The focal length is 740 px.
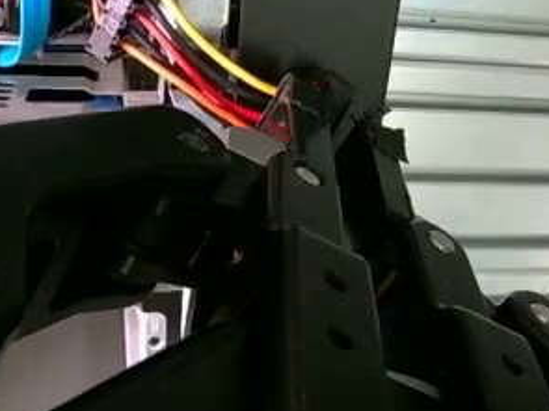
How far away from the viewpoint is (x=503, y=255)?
1.406ft

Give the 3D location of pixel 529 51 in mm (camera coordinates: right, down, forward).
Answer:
(129, -79, 375)

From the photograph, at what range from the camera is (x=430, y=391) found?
96mm

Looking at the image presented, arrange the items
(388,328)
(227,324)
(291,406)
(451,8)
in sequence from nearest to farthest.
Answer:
(291,406)
(227,324)
(388,328)
(451,8)

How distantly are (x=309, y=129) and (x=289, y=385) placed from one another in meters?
0.07

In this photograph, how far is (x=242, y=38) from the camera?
6.35 inches

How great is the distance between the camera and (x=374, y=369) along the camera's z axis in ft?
0.27

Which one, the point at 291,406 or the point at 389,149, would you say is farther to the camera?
the point at 389,149

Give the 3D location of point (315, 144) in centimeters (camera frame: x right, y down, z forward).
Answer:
(0.7, -1.1, 13.6)

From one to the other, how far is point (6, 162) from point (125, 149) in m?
0.02

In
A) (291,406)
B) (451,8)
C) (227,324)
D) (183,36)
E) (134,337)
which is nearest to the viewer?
(291,406)

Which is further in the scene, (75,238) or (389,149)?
(389,149)

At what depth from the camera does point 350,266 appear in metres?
0.10

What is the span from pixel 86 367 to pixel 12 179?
142 mm

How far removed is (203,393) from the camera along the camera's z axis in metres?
0.08

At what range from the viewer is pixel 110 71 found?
0.800ft

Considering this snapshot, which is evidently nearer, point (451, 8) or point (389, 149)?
point (389, 149)

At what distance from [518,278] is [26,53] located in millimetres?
321

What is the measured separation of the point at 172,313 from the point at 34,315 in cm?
10.7

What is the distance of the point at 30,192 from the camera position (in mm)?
87

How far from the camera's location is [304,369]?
3.05 inches

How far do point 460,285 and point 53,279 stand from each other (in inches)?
2.51

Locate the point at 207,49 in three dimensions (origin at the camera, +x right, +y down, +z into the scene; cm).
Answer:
(-1.4, -3.3, 15.5)
